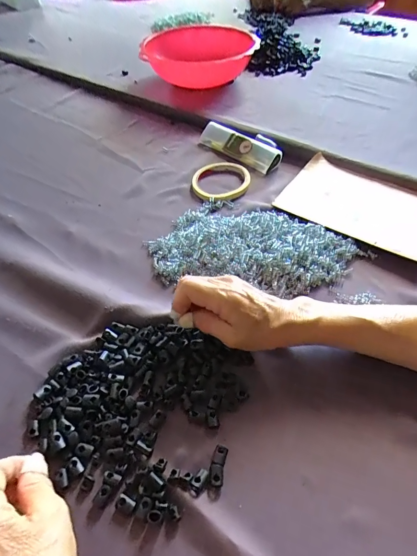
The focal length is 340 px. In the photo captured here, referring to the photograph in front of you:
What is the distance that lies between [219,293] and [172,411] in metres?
0.12

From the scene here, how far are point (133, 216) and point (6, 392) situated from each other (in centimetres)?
27.8

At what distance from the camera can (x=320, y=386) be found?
0.33 metres

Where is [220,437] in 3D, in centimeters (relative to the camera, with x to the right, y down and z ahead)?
(1.0, 13.6, 29.1)

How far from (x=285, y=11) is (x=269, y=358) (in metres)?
1.30

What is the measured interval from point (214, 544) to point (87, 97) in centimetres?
87.2

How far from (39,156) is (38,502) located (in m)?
0.57

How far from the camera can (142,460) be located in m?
0.28

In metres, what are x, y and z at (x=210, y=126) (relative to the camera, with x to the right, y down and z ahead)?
(0.003, -0.284, 0.639)

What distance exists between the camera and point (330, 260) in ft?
1.37

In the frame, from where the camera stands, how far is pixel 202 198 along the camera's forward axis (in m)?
0.52

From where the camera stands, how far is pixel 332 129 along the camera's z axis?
61.8cm

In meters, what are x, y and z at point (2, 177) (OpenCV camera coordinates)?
(-0.347, -0.169, 0.572)

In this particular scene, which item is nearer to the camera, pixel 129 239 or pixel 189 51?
pixel 129 239

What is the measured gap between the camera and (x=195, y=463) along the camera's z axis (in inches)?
10.96

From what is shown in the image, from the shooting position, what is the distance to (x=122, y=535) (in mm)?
249

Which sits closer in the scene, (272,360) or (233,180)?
(272,360)

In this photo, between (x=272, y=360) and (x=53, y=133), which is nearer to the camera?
(x=272, y=360)

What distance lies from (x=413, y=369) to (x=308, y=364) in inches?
3.78

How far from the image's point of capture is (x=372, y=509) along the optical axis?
0.851 feet

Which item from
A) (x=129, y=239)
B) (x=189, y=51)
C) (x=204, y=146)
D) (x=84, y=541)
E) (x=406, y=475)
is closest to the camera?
(x=84, y=541)

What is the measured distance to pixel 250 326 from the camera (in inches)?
11.96

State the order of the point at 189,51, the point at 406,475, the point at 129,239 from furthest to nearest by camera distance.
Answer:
1. the point at 189,51
2. the point at 129,239
3. the point at 406,475
